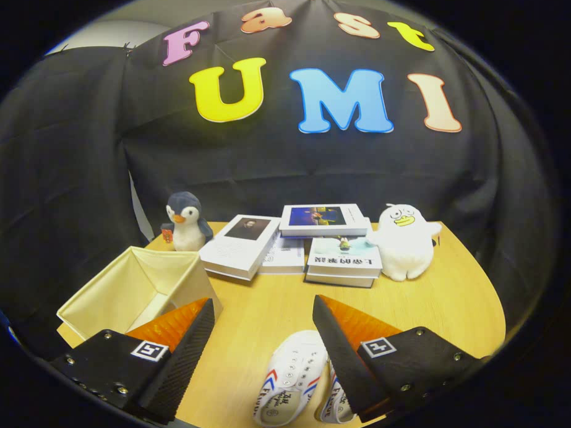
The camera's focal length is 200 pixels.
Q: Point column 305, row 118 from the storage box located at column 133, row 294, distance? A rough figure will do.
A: About 816 millimetres.
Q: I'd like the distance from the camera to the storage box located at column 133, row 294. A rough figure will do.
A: About 337 millimetres.
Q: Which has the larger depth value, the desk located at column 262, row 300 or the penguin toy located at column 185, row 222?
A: The penguin toy.
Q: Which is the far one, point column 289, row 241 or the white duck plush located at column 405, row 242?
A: Point column 289, row 241.
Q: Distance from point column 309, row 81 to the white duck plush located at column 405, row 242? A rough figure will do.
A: About 663 millimetres.
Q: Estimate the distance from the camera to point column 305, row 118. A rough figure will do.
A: About 661 millimetres.
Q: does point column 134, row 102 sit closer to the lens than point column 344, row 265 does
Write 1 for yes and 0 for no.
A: 0
